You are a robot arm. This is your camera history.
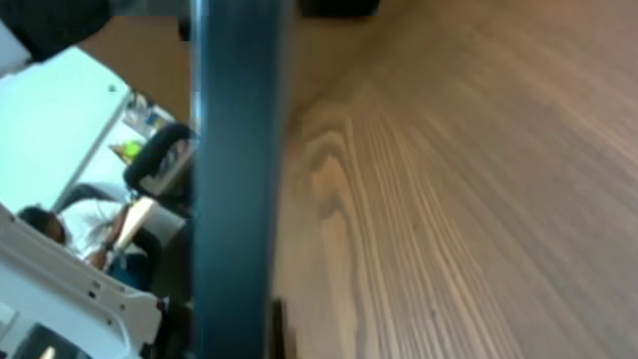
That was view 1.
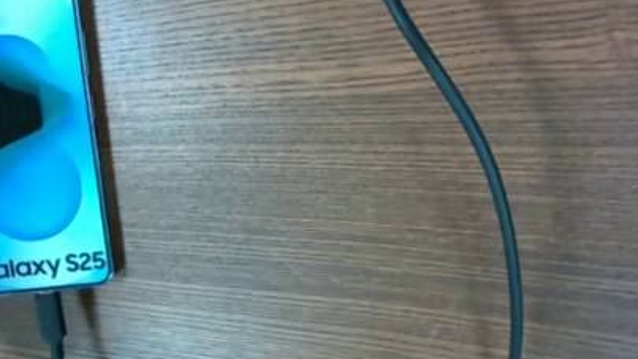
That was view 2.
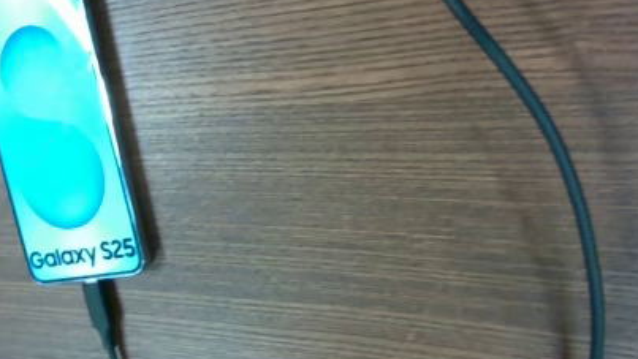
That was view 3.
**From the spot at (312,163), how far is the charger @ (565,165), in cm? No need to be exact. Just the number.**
9

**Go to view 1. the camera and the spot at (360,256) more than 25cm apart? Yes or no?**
Yes

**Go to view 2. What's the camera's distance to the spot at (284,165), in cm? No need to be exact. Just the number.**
21

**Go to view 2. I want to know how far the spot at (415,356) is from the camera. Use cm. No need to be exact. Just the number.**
21

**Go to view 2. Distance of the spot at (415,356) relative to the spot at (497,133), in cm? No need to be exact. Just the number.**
9

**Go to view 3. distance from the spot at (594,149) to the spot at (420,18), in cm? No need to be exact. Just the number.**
7

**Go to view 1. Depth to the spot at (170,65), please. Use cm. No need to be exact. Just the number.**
84

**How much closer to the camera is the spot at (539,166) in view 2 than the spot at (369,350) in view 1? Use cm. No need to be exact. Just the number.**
27

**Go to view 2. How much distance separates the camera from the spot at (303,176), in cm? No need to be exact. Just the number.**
21

